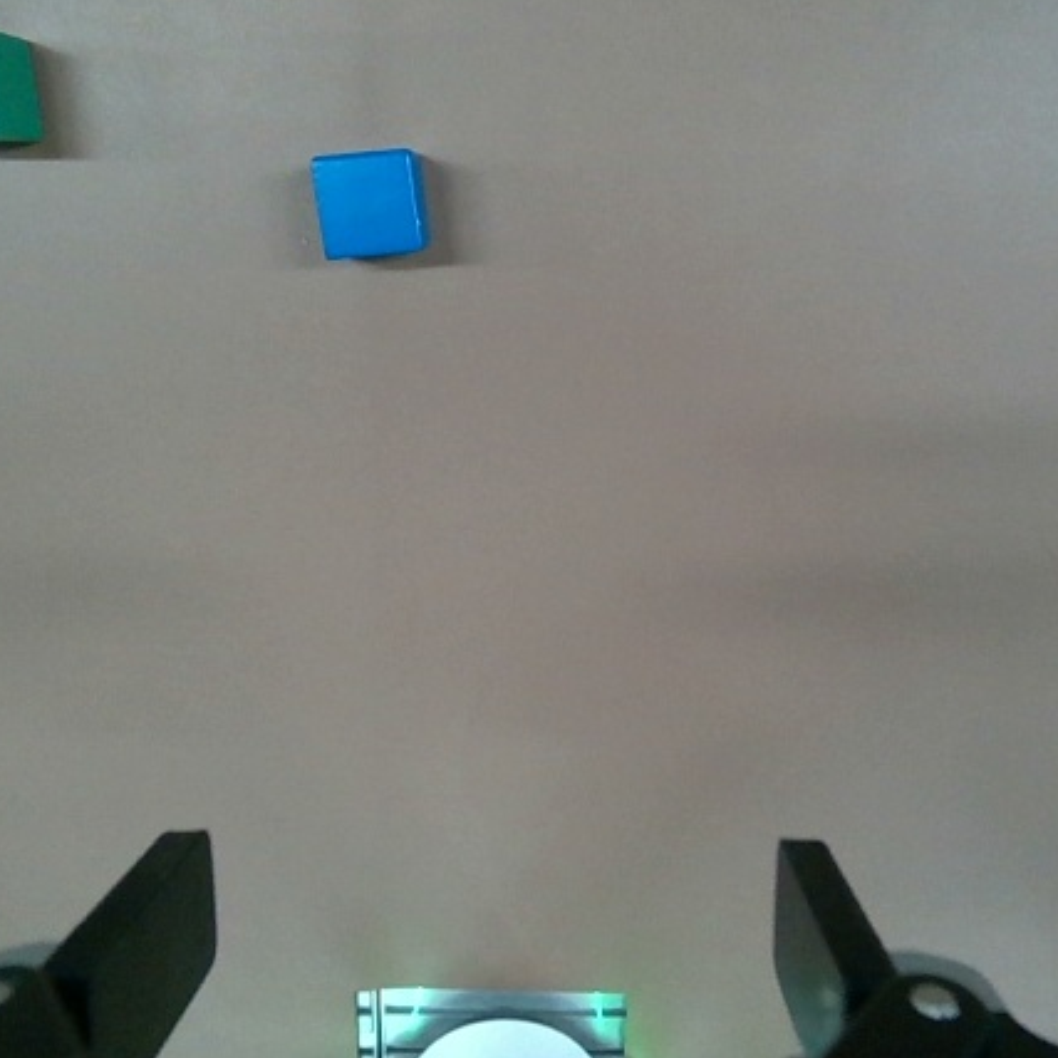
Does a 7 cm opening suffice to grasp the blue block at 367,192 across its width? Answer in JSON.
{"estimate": true}

